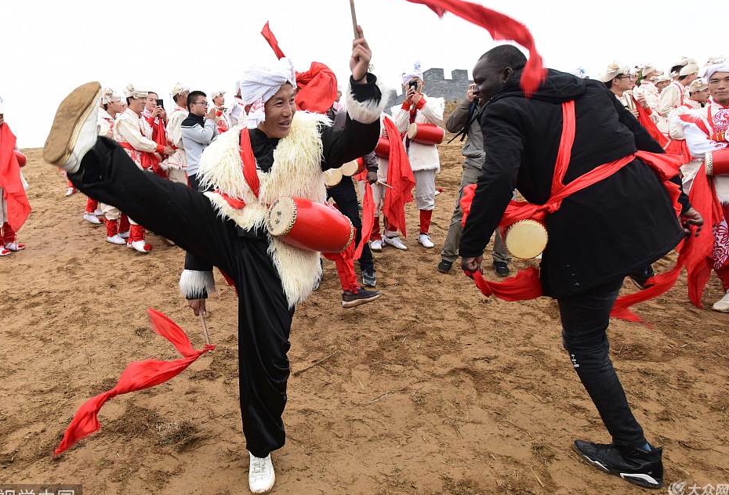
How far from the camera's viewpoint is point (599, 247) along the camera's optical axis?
7.17 feet

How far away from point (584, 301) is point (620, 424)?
0.66 m

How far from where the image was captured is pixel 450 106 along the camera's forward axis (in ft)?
60.6

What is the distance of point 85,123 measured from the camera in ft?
5.96

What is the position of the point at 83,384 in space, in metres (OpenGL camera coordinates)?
(-2.09, -1.02, -3.57)

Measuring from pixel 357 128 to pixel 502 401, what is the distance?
2110 millimetres

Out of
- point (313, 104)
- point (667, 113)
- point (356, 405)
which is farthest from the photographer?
point (667, 113)

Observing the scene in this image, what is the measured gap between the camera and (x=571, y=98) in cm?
224

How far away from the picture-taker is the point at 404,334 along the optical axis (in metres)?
4.19

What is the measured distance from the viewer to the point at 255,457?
8.21 ft

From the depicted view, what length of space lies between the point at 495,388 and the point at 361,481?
1.26m

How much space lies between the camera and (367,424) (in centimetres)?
302

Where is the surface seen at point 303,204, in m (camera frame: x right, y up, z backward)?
(-0.30, 0.22, -2.39)

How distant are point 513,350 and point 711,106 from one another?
2.89 metres

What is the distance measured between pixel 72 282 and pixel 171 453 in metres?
3.79

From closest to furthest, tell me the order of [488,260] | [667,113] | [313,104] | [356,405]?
1. [356,405]
2. [313,104]
3. [488,260]
4. [667,113]

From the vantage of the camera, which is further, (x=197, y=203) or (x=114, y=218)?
(x=114, y=218)

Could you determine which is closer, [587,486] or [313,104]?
[587,486]

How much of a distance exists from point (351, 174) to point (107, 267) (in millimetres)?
3655

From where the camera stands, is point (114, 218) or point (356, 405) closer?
point (356, 405)

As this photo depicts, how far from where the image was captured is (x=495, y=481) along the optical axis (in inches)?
98.3

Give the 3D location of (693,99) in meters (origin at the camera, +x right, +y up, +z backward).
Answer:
(4.28, 1.94, -6.12)

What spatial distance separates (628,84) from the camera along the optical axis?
5.61m
